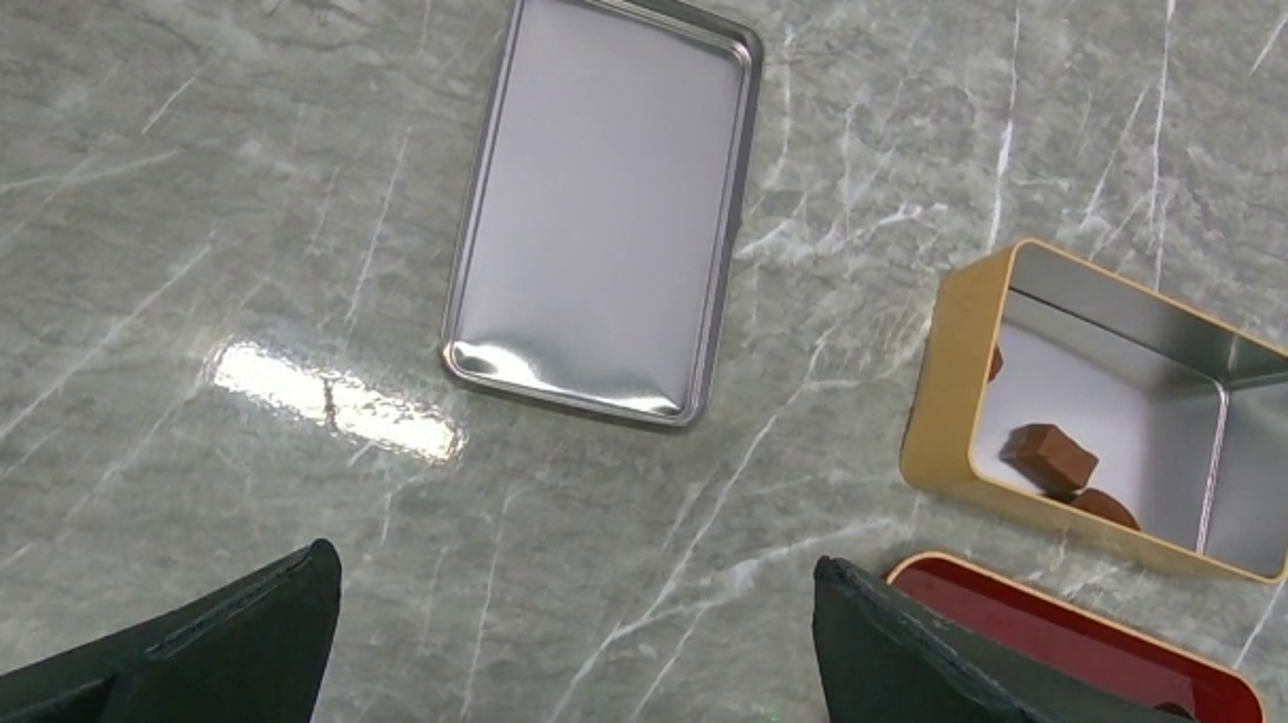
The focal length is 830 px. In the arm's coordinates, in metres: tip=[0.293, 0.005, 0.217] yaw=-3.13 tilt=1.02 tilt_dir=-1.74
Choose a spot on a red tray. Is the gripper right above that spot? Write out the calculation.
Red tray: pixel (1083, 645)
Where the gripper would land: (456, 565)
Offset right in the picture ≈ 0.318 m
Offset up in the picture ≈ -0.037 m
Picture right, in the arm's axes = (cos(yaw), sin(yaw)) = (cos(-3.13), sin(-3.13)) = (-1.000, -0.012)
Picture up, in the arm's axes = (-sin(yaw), cos(yaw)) = (0.012, -1.000)
Move = offset right * picture right + offset up * picture up = 0.318 * (-1.000, -0.012) + (-0.037) * (0.012, -1.000) = (-0.318, 0.033) m
Goal = tip + move = (0.293, 0.005) + (-0.318, 0.033) = (-0.025, 0.038) m
Length of the move = sqrt((-0.318)^2 + 0.033^2) = 0.320 m
Lined up (within 0.02 m)? 0.320 >= 0.02, so no
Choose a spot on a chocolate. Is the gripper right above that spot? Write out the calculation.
Chocolate: pixel (1040, 450)
Where the gripper would land: (456, 565)
Offset right in the picture ≈ 0.278 m
Offset up in the picture ≈ 0.060 m
Picture right, in the arm's axes = (cos(yaw), sin(yaw)) = (cos(-3.13), sin(-3.13)) = (-1.000, -0.012)
Picture up, in the arm's axes = (-sin(yaw), cos(yaw)) = (0.012, -1.000)
Move = offset right * picture right + offset up * picture up = 0.278 * (-1.000, -0.012) + 0.060 * (0.012, -1.000) = (-0.277, -0.063) m
Goal = tip + move = (0.293, 0.005) + (-0.277, -0.063) = (0.016, -0.058) m
Length of the move = sqrt((-0.277)^2 + (-0.063)^2) = 0.284 m
Lined up (within 0.02 m)? 0.284 >= 0.02, so no
